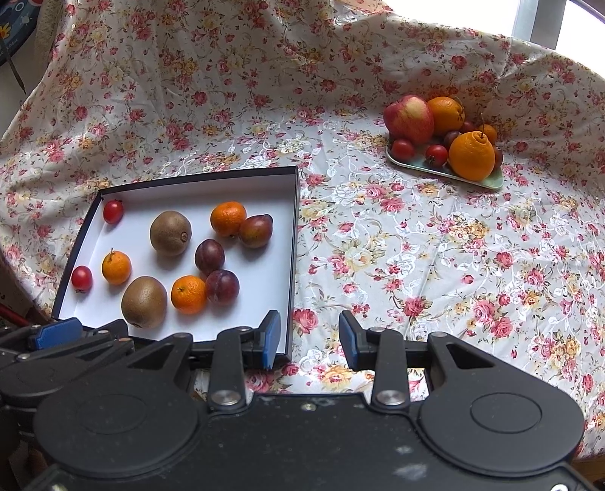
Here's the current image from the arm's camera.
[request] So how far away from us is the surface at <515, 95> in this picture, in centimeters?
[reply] 31.7 centimeters
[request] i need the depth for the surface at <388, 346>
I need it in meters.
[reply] 0.083 meters
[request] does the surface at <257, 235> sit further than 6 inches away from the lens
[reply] Yes
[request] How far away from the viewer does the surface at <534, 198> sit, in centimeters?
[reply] 32.2 centimeters
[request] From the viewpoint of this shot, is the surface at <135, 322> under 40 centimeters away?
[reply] Yes
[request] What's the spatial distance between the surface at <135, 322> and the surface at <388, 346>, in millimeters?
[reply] 264 millimeters
